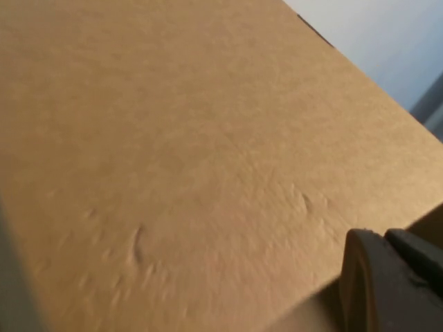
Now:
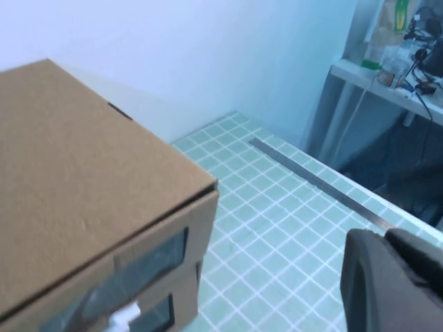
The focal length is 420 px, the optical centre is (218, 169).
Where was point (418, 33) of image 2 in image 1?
out of view
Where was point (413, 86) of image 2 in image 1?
out of view
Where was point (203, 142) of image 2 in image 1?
hidden
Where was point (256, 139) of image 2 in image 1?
hidden
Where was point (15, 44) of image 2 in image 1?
out of view
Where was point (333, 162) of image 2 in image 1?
hidden
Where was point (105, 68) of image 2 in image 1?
out of view
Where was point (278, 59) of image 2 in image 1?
[411, 39]
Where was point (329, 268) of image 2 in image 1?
out of view
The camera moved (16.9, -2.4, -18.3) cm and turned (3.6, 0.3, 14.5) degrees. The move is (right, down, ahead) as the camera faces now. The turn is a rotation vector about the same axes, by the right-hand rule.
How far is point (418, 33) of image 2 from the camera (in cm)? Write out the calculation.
Same point in image 1: out of view, so can't triangulate
Depth ≈ 125.3 cm
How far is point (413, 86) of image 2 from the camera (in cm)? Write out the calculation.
Same point in image 1: out of view, so can't triangulate
Depth ≈ 121.4 cm
